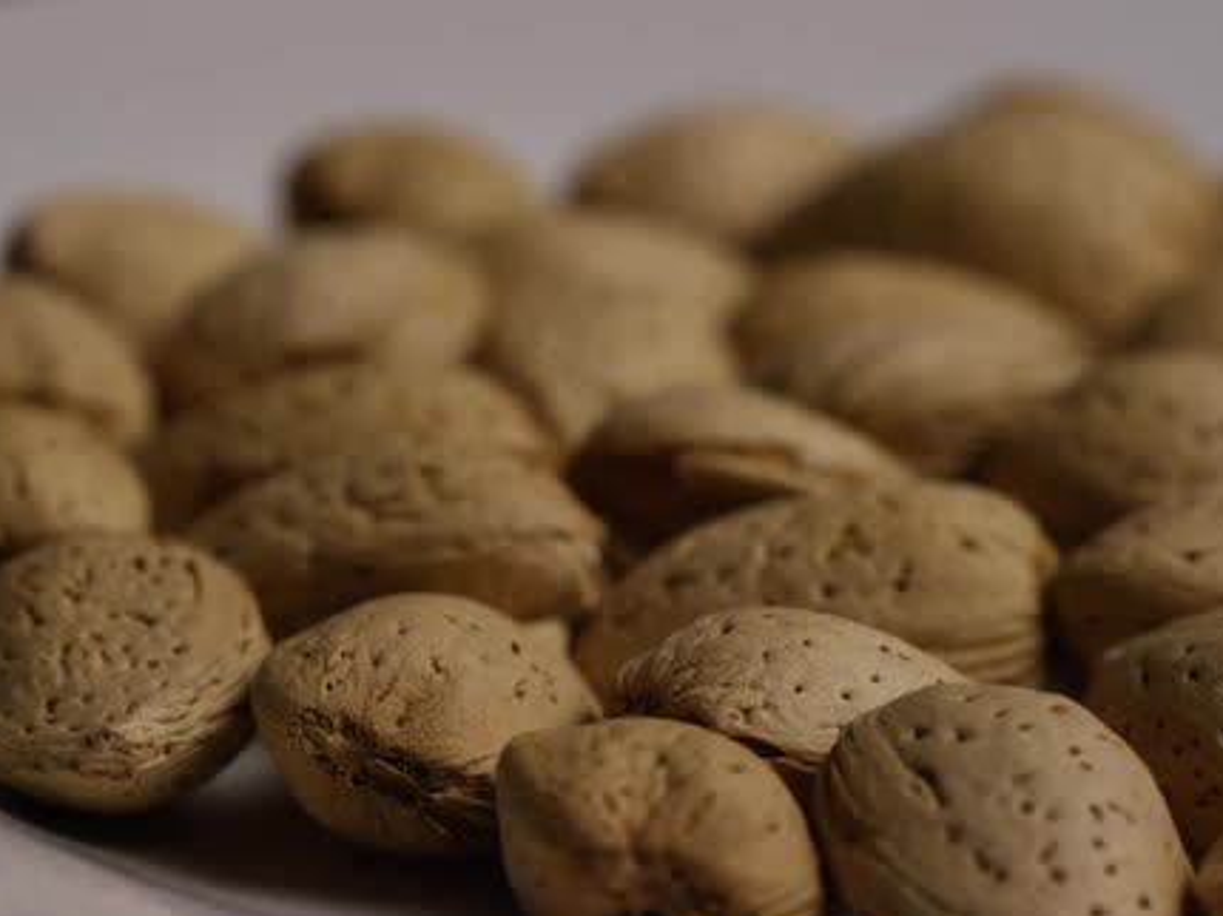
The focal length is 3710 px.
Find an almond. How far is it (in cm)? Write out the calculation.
Position in the image: (848, 573)
Endpoints: (604, 595), (1053, 567)
Size in pixels = √((1053 − 604)² + (595 − 567)²) = 450 px
True size ≈ 3.0 cm
Distance = focal length × true size ÷ size in pixels = 3710 × 3.0 ÷ 450 = 24.7 cm
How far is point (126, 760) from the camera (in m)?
0.234
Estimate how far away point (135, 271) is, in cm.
30.3
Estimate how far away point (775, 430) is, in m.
0.259
